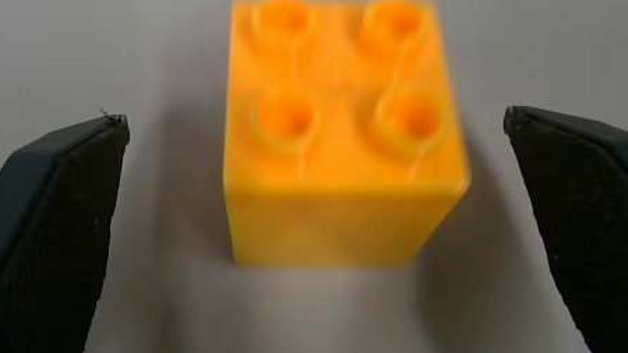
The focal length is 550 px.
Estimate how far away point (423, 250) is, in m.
0.101
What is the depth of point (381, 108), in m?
0.075
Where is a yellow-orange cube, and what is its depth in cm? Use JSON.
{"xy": [346, 169], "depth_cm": 7.4}
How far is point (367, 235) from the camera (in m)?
0.086
